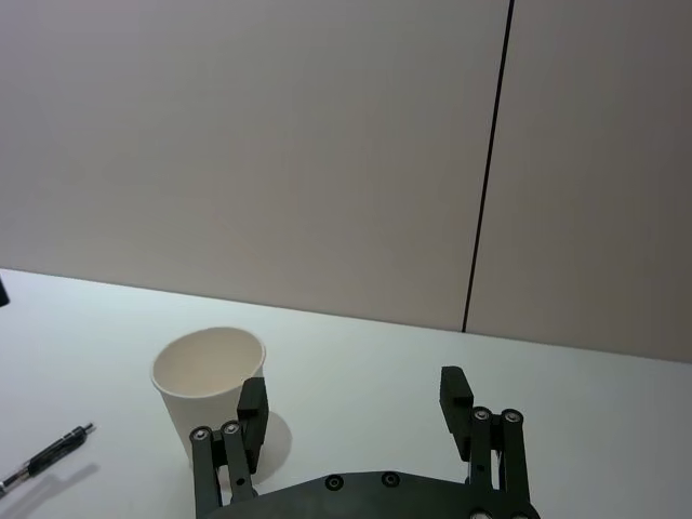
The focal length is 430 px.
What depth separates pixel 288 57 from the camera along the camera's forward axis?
475 millimetres

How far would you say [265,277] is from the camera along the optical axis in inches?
24.30

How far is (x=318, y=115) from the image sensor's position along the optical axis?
1.619 feet

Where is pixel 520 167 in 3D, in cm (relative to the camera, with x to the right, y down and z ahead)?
(18.8, -9.9, 45.1)

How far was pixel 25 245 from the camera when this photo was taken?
728 millimetres

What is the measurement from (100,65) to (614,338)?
0.724 m

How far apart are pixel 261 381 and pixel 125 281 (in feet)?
2.085

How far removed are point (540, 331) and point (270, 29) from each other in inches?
18.76

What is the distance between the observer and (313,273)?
0.589 metres

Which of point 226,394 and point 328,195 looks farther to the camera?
point 328,195

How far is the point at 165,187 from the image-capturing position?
601 millimetres

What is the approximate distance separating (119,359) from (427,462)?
394 millimetres

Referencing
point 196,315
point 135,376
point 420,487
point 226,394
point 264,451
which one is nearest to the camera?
point 420,487

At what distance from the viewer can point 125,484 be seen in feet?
1.252

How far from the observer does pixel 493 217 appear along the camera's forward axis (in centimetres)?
48.3

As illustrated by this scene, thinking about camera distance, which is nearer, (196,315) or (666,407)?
(666,407)

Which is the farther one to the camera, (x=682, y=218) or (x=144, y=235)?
(x=144, y=235)

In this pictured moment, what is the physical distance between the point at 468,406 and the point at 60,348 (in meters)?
0.587

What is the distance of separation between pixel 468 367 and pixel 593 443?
0.479 ft

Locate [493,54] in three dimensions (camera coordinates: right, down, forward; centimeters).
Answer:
(14.7, -20.1, 41.4)

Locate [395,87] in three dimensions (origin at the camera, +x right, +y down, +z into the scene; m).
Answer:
(0.055, -0.185, 0.455)

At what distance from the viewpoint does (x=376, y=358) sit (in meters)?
0.530

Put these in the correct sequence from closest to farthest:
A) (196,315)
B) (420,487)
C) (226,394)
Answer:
(420,487) < (226,394) < (196,315)
